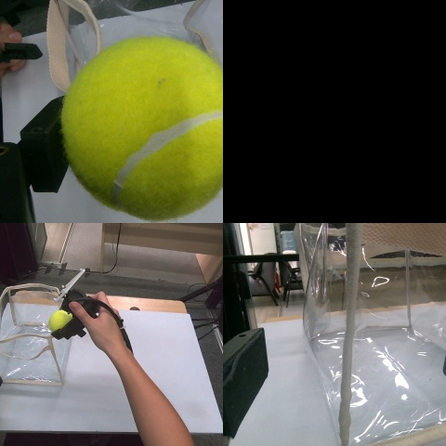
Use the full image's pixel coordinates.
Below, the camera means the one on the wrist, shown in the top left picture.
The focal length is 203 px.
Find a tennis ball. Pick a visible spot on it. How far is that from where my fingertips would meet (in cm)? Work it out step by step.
Where the fingertips would meet: pixel (146, 123), depth ~ 11.2 cm
Tennis ball: pixel (152, 125), depth ~ 5.0 cm
Ahead = object depth - fingertip depth = 5.0 - 11.2 = -6.2 cm
Right of the fingertips ~ -0.3 cm
Down from the fingertips ~ -0.3 cm
Distance = sqrt(ahead**2 + right**2 + down**2) = sqrt((-6.2)**2 + (-0.3)**2 + (-0.3)**2) = 6.2 cm
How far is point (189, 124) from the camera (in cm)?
5.0
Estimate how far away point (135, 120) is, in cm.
5.0
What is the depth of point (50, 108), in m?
0.087
